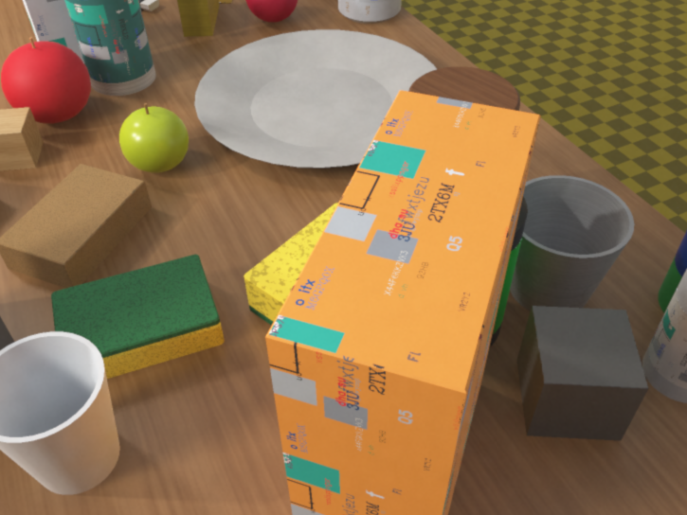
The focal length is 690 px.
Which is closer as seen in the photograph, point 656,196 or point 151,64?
point 151,64

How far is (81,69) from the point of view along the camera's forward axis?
2.199 ft

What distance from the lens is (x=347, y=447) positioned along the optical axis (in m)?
0.261

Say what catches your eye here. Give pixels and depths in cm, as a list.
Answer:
- cube [9,139]: 62.2 cm
- cup [42,401]: 42.8 cm
- block [198,2]: 79.1 cm

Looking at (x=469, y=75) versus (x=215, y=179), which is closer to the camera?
(x=469, y=75)

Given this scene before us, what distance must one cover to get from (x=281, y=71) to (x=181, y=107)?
0.117 meters

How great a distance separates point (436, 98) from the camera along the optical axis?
0.326m

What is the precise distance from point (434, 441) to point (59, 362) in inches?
10.64

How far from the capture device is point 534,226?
1.733ft

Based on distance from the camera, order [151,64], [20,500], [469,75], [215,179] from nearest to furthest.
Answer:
[20,500] → [469,75] → [215,179] → [151,64]

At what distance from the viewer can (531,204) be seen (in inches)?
20.21

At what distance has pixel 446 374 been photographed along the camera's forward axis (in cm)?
21.6

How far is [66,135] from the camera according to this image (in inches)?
26.87

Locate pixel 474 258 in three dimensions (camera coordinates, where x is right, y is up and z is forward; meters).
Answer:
(0.048, -0.001, 0.251)

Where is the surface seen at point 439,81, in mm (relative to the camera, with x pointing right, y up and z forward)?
(69, 127, 498)

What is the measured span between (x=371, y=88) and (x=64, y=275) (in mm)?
370

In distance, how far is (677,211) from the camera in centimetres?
158.9

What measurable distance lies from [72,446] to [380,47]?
0.544 meters
